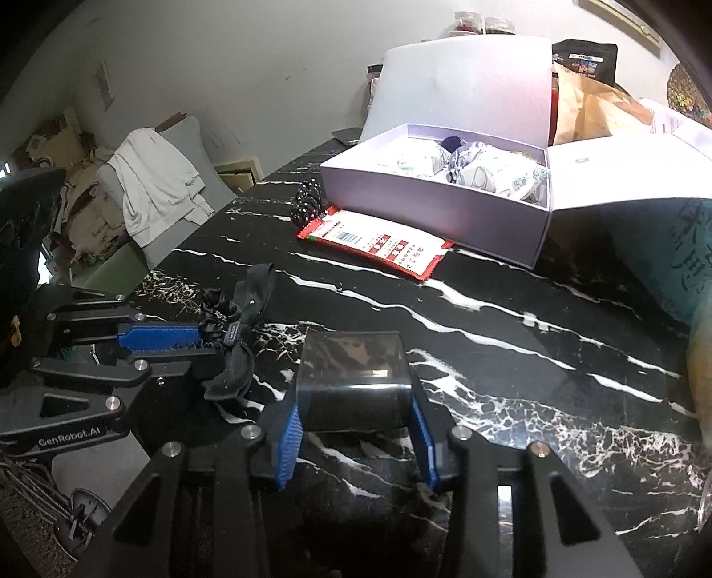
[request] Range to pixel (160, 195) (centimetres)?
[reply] ~70.8cm
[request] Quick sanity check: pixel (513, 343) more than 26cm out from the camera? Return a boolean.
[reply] false
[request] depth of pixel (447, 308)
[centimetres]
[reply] ~18.6cm
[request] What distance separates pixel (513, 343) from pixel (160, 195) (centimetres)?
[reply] ~102.8cm
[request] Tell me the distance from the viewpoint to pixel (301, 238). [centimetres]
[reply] ~27.1cm
